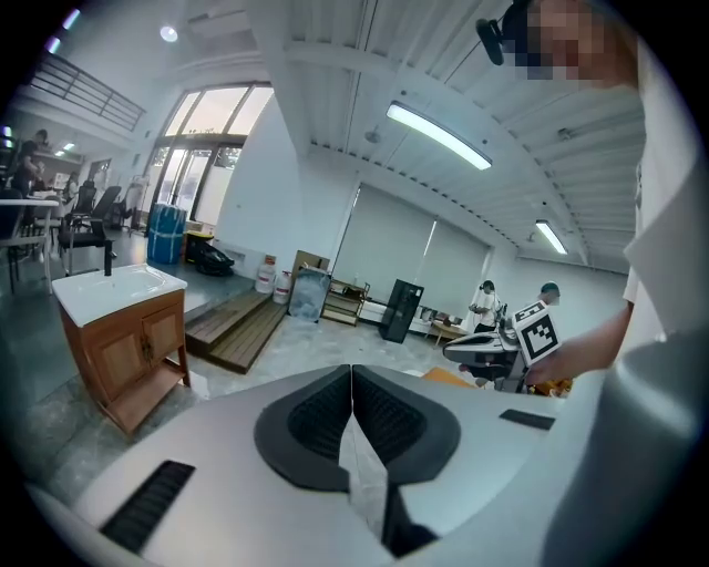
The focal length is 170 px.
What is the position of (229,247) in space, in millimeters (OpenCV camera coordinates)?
(-2092, -662, 2521)

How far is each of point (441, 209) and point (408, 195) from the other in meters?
0.79

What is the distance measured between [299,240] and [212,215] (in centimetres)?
212.7

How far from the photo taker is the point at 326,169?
2.66 meters

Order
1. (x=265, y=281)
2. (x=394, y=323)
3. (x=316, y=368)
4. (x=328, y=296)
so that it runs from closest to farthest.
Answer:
(x=316, y=368), (x=265, y=281), (x=394, y=323), (x=328, y=296)

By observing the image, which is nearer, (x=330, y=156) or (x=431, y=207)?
(x=330, y=156)

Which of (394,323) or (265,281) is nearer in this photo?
(265,281)

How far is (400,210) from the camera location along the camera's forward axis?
308.7cm

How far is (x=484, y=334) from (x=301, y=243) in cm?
293.1

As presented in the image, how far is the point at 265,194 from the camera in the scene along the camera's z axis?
258.7 centimetres

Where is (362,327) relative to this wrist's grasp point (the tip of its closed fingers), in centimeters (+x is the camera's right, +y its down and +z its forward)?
(22.5, 72.6, 294.8)

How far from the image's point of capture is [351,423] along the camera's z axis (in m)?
1.05

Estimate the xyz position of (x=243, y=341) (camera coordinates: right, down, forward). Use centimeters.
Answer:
(-101.6, 53.5, 139.5)

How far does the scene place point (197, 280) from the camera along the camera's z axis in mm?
1782

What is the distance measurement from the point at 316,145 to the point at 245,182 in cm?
144.8

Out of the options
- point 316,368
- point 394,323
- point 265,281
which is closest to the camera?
point 316,368

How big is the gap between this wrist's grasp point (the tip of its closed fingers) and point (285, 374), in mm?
1551

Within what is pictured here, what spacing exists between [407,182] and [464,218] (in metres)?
1.53

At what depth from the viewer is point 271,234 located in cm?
273.2

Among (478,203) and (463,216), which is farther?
(463,216)

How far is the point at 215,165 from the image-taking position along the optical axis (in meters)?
2.58

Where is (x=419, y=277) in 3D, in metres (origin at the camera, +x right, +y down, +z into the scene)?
(1.449, -0.169, 3.369)

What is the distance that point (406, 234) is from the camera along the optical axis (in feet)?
10.45

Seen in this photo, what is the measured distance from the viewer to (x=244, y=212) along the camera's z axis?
8.469 feet

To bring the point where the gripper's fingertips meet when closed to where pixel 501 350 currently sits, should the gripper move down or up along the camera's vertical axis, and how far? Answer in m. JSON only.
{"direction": "down", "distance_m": 0.049}

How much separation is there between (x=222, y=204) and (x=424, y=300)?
450.5 centimetres

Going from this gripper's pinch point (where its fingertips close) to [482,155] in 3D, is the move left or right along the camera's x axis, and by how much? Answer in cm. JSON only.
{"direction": "right", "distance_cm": 131.3}
